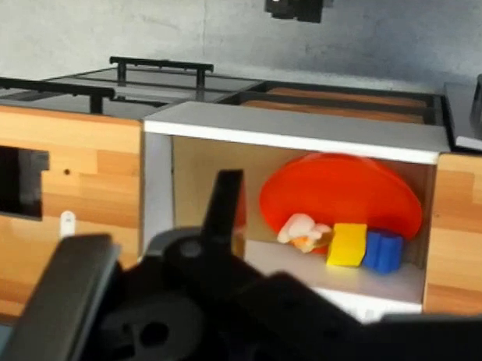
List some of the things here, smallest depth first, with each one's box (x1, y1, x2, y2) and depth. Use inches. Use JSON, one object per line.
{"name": "blue block", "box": [361, 231, 403, 274], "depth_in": 25.9}
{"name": "red plate", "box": [259, 154, 423, 239], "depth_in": 26.0}
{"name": "white and orange toy", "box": [277, 213, 332, 253], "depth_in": 26.8}
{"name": "yellow block", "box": [327, 223, 367, 267], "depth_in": 26.8}

